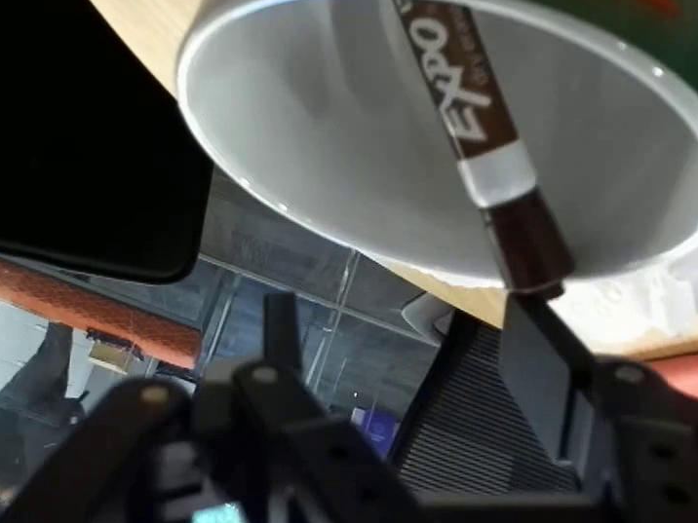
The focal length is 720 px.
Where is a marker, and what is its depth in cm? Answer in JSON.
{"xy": [466, 109], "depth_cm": 14.4}
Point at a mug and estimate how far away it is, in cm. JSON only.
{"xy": [282, 109], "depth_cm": 19.0}
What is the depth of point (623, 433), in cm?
10.0
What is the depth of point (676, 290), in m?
0.311
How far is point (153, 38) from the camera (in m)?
0.303
